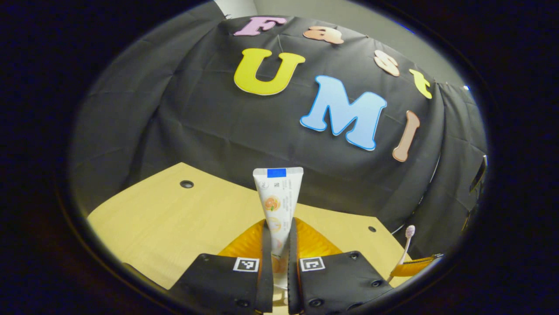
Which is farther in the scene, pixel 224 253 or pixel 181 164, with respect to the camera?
pixel 181 164

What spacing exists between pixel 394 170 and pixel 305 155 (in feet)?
1.722

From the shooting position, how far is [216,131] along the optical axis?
0.596m

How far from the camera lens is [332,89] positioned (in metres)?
0.512

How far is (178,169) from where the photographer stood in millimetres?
555

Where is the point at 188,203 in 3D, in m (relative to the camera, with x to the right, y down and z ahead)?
(-0.301, 0.159, 0.371)

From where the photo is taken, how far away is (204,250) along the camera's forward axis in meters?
0.229

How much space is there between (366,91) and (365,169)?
0.436 meters

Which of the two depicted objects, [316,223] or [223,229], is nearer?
[223,229]

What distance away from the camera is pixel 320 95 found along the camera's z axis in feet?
1.726

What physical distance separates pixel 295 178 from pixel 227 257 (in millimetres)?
79

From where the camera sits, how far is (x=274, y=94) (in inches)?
21.26

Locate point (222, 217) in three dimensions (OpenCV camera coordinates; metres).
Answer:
(-0.176, 0.203, 0.380)

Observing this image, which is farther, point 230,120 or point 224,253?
point 230,120

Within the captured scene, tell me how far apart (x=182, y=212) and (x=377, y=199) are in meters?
0.892

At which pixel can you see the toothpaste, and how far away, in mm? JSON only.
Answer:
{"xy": [276, 205], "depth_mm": 102}

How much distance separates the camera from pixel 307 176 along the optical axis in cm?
61.2

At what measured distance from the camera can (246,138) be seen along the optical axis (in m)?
0.595
